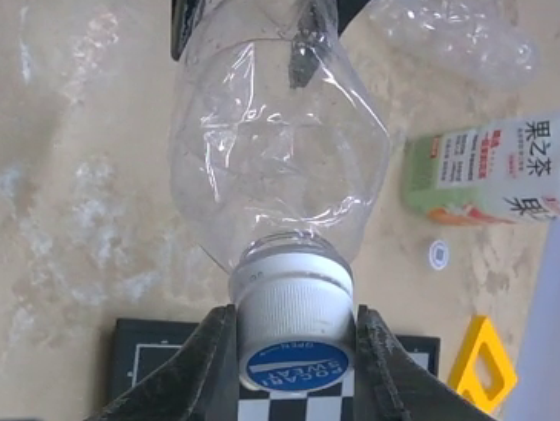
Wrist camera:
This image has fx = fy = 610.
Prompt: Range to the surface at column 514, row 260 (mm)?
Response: That's 678mm.

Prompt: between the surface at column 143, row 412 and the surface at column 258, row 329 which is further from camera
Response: I'd go with the surface at column 258, row 329.

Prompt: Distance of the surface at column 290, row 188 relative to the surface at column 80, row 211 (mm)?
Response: roughly 250mm

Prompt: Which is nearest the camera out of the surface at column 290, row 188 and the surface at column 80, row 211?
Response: Pretty sure it's the surface at column 290, row 188.

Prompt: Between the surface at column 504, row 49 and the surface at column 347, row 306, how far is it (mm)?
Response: 490mm or so.

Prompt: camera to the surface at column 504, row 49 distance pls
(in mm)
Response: Somewhere near 563mm.

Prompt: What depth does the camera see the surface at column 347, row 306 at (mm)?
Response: Depth: 146mm.

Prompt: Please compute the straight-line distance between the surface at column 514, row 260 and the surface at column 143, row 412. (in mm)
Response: Roughly 661mm.

